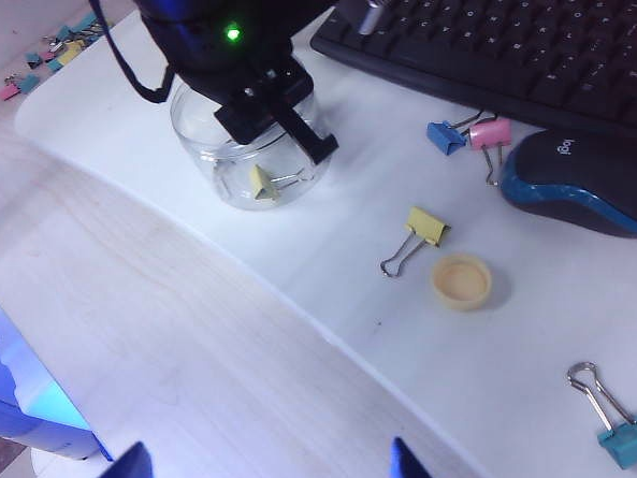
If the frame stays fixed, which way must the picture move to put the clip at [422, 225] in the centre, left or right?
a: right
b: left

b

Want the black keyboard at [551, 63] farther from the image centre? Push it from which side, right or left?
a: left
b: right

a

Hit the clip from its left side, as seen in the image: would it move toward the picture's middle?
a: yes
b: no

b

